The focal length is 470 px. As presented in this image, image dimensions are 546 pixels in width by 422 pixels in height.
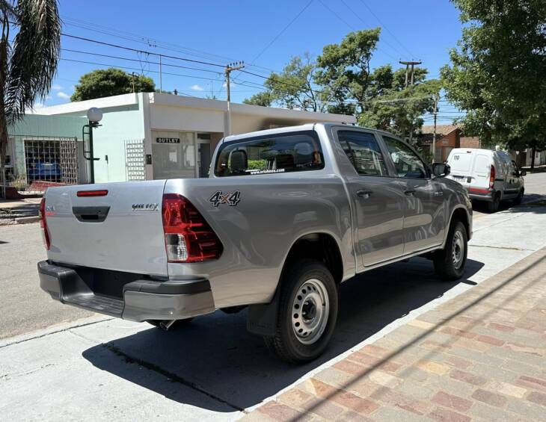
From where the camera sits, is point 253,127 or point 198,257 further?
point 253,127

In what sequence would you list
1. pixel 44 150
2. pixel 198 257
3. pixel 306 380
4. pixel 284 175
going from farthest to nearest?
1. pixel 44 150
2. pixel 284 175
3. pixel 306 380
4. pixel 198 257

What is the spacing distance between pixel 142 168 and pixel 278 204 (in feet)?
59.4

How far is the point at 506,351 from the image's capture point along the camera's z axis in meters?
3.96

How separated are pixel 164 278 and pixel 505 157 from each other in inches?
619

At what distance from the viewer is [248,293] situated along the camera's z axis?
3309 millimetres

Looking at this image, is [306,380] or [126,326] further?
[126,326]

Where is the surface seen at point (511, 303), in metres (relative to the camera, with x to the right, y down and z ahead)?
(2.64, 1.03, 5.23)

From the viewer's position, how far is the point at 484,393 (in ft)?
10.7

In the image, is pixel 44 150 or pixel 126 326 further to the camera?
pixel 44 150

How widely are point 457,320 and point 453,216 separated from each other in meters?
2.00

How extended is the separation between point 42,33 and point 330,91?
36.0 m

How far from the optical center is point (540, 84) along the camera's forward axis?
1334 cm

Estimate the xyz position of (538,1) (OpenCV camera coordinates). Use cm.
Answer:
(714, -564, 1269)

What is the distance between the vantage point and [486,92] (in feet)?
49.1

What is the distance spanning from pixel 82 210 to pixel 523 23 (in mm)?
14566

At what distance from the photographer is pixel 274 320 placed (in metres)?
3.48

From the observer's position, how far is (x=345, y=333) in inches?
179

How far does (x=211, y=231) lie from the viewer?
3.03 m

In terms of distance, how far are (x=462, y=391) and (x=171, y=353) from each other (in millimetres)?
2381

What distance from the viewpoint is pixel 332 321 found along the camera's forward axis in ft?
13.3

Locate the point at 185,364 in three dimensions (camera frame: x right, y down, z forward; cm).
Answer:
(-73, 128, 394)

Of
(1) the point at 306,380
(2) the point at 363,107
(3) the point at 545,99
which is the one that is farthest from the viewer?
(2) the point at 363,107
